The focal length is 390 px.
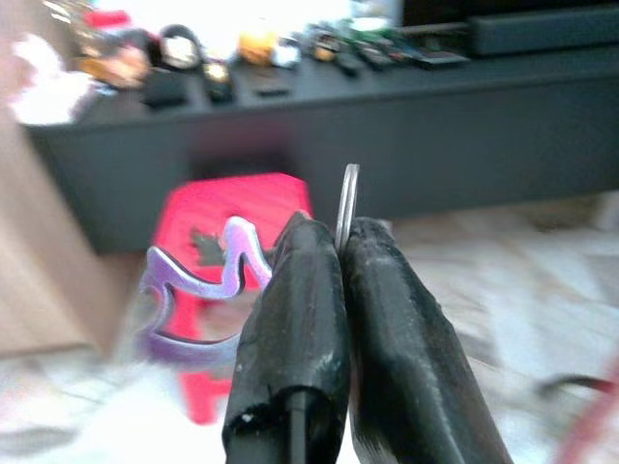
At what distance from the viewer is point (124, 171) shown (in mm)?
882

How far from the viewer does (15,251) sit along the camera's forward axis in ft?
2.547

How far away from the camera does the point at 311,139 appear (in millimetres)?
882

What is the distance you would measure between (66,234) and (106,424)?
0.446 m

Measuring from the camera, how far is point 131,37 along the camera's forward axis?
3.070 feet

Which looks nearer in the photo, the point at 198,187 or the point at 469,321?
the point at 198,187

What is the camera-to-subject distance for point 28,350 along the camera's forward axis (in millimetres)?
952

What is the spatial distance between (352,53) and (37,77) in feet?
2.417

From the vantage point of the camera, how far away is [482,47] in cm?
94.3

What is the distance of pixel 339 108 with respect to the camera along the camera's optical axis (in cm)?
84.7

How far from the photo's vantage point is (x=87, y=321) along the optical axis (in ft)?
3.077

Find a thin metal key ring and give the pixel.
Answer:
[348,203]

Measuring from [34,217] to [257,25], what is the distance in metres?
0.704

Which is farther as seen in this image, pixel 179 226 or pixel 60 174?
pixel 60 174

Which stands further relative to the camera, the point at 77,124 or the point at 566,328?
the point at 566,328

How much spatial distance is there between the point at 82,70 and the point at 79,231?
0.416 m

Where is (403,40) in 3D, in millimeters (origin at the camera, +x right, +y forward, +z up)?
(259, 1058, 501)

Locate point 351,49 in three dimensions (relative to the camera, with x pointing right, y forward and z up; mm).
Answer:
(118, 1069, 479)
